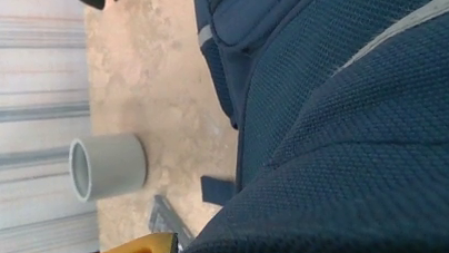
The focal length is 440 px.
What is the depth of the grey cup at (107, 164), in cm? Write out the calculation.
True size ≈ 7.3 cm
Opposite edges: (104, 135), (111, 197)
Size in the image = √((111 - 104)² + (197 - 135)²) = 62 px
Depth = focal length × true size / size in the image = 440 × 7.3 / 62 = 51.8 cm
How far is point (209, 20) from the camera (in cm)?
27.1
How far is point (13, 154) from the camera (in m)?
0.686
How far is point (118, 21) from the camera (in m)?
0.581
